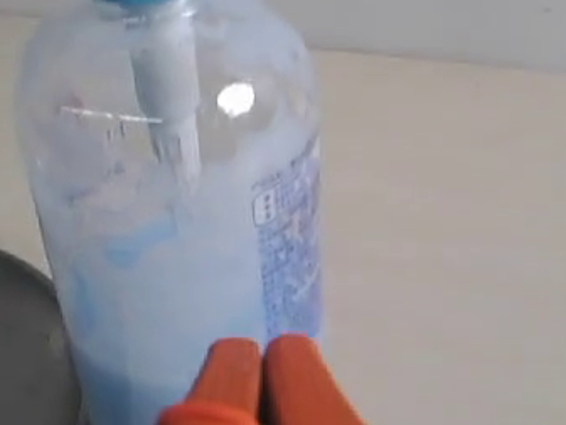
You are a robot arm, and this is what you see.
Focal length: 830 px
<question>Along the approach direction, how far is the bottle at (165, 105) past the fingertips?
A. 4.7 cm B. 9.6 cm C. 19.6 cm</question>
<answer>B. 9.6 cm</answer>
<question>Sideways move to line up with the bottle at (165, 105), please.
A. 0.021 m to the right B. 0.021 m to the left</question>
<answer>B. 0.021 m to the left</answer>
